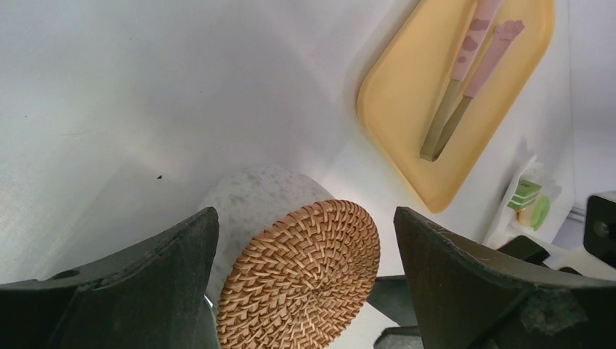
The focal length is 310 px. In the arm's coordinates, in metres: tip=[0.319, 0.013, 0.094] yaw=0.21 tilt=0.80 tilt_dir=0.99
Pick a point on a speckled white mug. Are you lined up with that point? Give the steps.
Speckled white mug: at (261, 193)
Where the gripper would land if it went straight down: (306, 212)
Gap right in the image ≈ -0.009 m
Gap up in the image ≈ 0.004 m
Image right, in the arm's axes = (cos(yaw), sin(yaw)) = (cos(0.21), sin(0.21)) = (0.978, 0.208)
Image up, in the arm's axes = (-sin(yaw), cos(yaw)) = (-0.208, 0.978)
Move = gap right × image right + gap up × image up = -0.009 × (0.978, 0.208) + 0.004 × (-0.208, 0.978) = (-0.010, 0.002) m
Target = tip + move = (0.319, 0.013) + (-0.010, 0.002) = (0.309, 0.015) m
Distance to move = √((-0.010)² + 0.002²) = 0.010 m
Lined up (within 0.02 m)? 0.010 < 0.02, so yes
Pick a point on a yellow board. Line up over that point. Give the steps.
Yellow board: at (407, 79)
Where the gripper would land if it went straight down: (306, 212)
Gap right in the image ≈ 0.172 m
Gap up in the image ≈ 0.052 m
Image right, in the arm's axes = (cos(yaw), sin(yaw)) = (cos(0.21), sin(0.21)) = (0.978, 0.208)
Image up, in the arm's axes = (-sin(yaw), cos(yaw)) = (-0.208, 0.978)
Move = gap right × image right + gap up × image up = 0.172 × (0.978, 0.208) + 0.052 × (-0.208, 0.978) = (0.157, 0.087) m
Target = tip + move = (0.319, 0.013) + (0.157, 0.087) = (0.476, 0.100) m
Distance to move = √(0.157² + 0.087²) = 0.179 m
Lined up already (within 0.02 m)? 0.179 ≥ 0.02, so no
